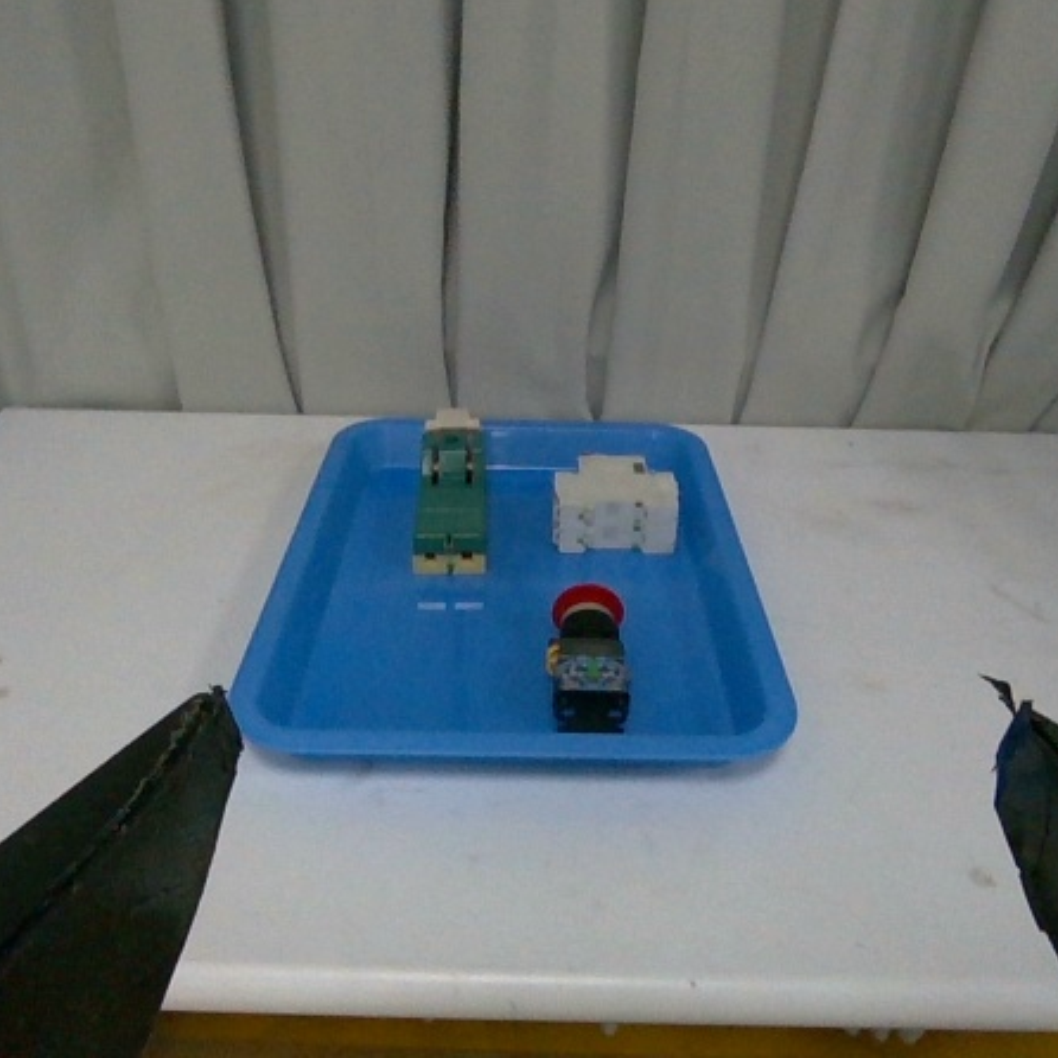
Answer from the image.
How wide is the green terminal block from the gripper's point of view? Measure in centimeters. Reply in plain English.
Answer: 4.0 centimetres, roughly.
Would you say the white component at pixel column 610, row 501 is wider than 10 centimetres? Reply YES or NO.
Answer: NO
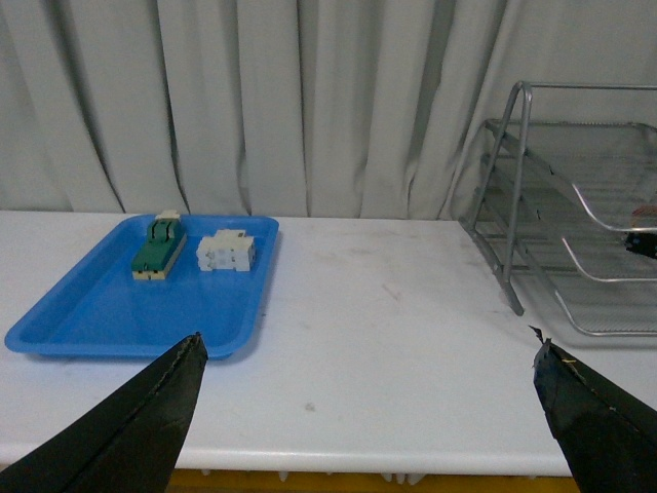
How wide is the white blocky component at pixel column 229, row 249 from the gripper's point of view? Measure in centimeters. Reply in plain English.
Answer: 8.0 centimetres, roughly.
